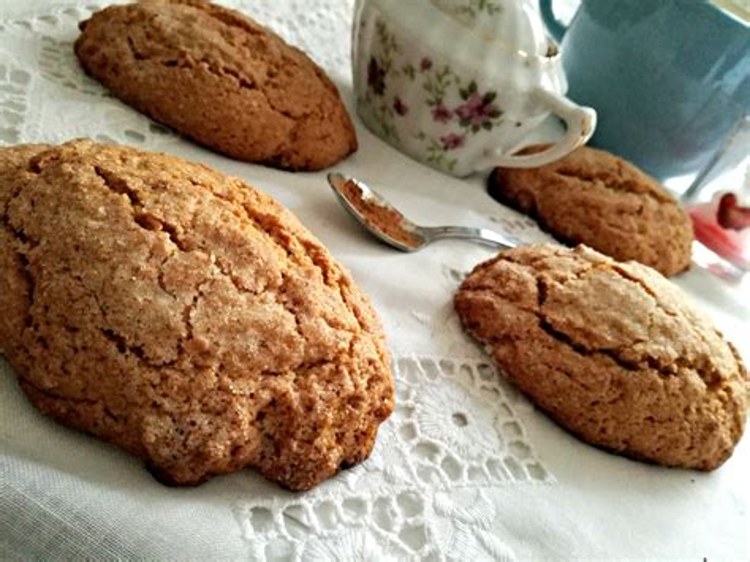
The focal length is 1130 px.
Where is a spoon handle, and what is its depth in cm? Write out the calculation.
Pixel: (472, 235)
Endpoints: (423, 228), (521, 243)
Span in pixels = √((521 − 423)² + (243 − 228)²) = 99 px
Actual span ≈ 3.9 cm
Distance from the camera = focal length × actual span ÷ span in pixels = 1130 × 3.9 ÷ 99 = 44.5 cm
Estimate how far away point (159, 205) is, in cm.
34.2
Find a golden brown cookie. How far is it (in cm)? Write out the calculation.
Pixel: (602, 208)
Endpoints: (496, 170), (692, 241)
Span in pixels = √((692 − 496)² + (241 − 170)²) = 208 px
Actual span ≈ 8.7 cm
Distance from the camera = focal length × actual span ÷ span in pixels = 1130 × 8.7 ÷ 208 = 47.3 cm
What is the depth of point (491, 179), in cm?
49.0
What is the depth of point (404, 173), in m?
0.470
